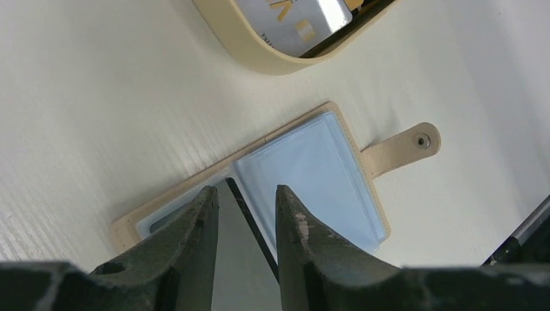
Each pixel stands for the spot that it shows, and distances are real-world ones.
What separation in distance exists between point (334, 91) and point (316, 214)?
0.083 metres

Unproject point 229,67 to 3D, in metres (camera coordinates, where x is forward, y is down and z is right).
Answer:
(0.222, -0.052, -0.027)

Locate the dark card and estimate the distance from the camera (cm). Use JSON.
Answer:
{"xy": [246, 286], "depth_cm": 21.4}

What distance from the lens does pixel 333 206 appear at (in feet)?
0.789

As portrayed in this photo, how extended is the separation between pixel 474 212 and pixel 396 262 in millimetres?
89

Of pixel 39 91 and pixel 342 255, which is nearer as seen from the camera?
pixel 342 255

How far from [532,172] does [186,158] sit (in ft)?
1.031

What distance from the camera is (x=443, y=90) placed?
30.2cm

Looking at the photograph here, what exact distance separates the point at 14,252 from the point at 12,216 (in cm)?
1.7

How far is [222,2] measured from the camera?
0.182 meters

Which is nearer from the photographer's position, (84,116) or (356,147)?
(84,116)

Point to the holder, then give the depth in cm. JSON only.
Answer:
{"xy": [311, 172], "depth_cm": 23.4}

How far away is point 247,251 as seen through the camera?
0.707ft

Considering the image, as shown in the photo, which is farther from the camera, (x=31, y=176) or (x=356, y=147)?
(x=356, y=147)

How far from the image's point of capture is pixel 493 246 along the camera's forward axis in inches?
12.78

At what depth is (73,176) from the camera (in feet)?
0.599

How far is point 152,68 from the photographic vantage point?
20.1 cm

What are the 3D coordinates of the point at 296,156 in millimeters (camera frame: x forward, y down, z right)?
(230, 0, 13)

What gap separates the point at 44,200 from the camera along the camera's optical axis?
0.177m
